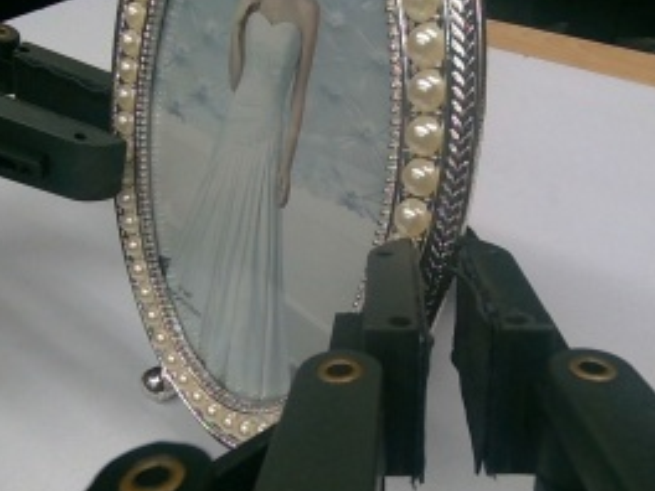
distance from camera to point 619,117: 30.1 centimetres
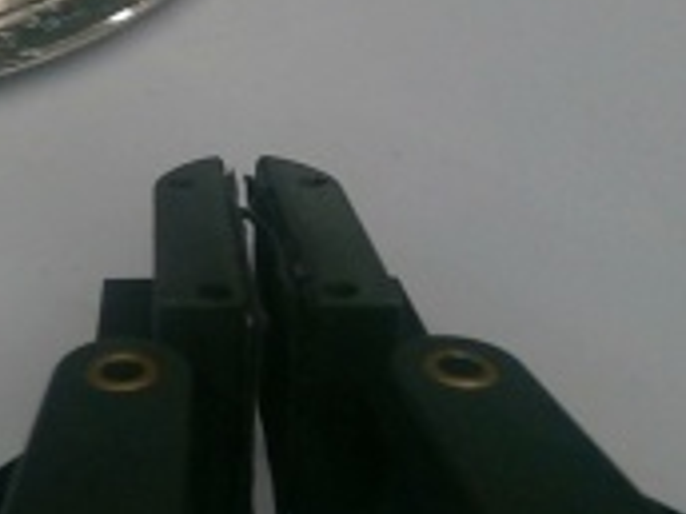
distance from camera to point 341,101: 15.2 centimetres
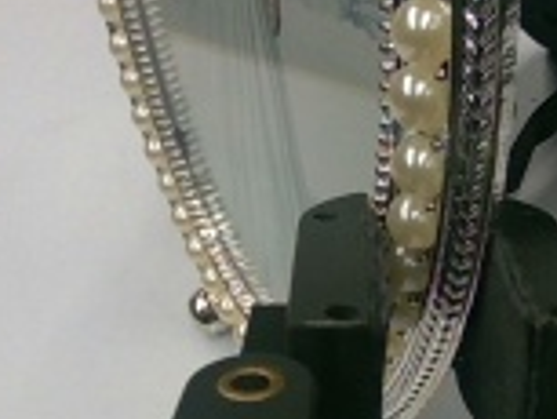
distance from camera to point 154,337: 20.8 centimetres
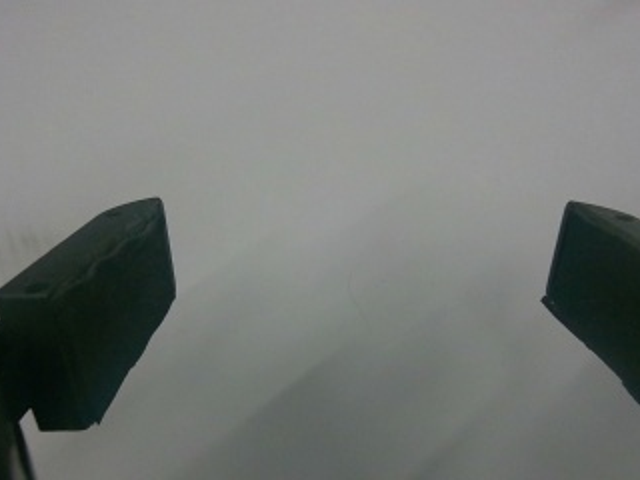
distance from camera to point 495,361: 12.1 centimetres
